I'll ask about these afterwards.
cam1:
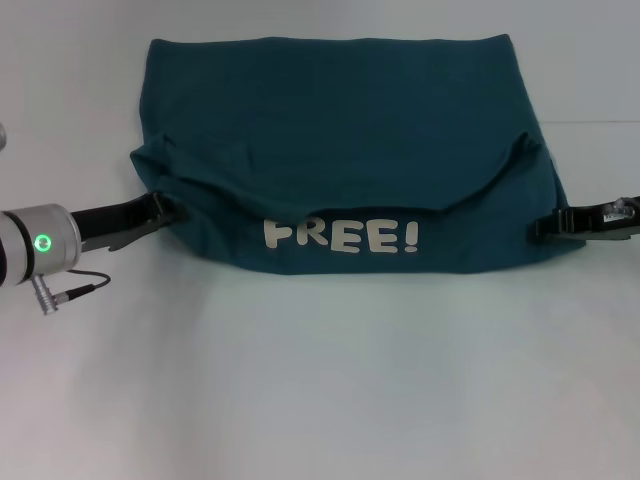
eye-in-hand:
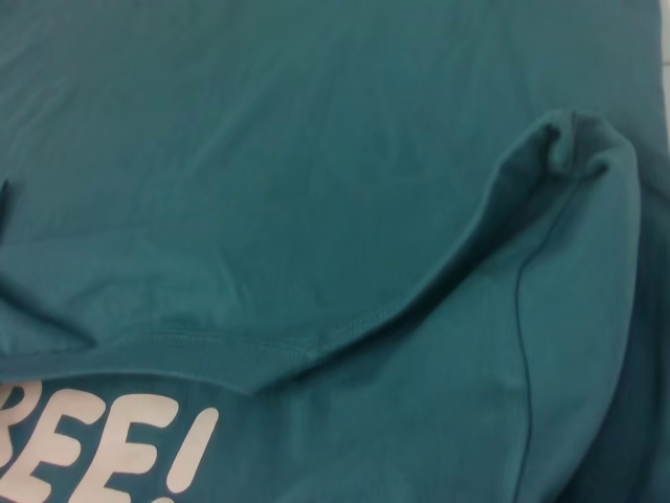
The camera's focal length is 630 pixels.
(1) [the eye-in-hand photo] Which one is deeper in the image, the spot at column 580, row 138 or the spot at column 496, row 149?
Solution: The spot at column 496, row 149.
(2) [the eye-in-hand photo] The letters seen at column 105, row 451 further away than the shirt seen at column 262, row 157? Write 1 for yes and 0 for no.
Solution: 0
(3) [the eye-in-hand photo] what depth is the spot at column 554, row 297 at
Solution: Roughly 23.7cm.
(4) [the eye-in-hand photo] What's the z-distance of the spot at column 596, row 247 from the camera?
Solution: The camera is 22.9cm from the spot at column 596, row 247.
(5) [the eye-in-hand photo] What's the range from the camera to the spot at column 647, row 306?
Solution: Close to 22.8cm.
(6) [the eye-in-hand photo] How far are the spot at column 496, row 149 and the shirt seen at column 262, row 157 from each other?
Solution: Around 12.5cm, point to point.
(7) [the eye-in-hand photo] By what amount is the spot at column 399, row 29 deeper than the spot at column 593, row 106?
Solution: 7.4cm behind.
